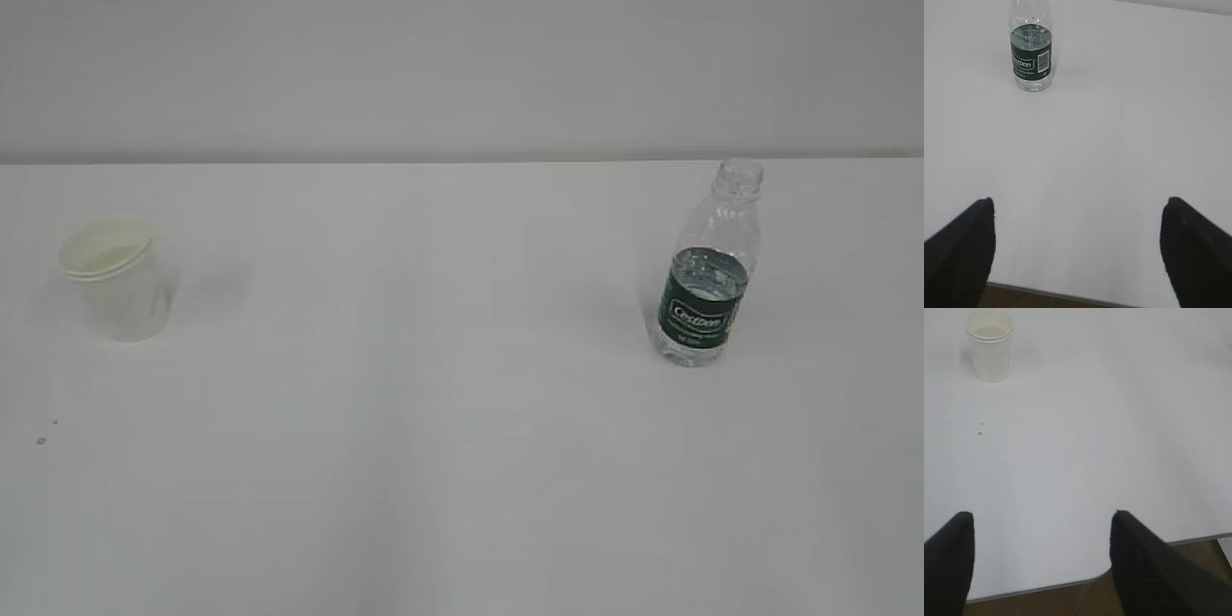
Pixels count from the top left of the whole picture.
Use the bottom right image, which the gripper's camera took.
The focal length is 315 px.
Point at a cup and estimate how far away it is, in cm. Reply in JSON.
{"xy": [989, 345], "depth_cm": 43.1}
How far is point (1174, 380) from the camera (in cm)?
52.9
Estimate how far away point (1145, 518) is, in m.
0.374
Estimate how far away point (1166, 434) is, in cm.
45.6
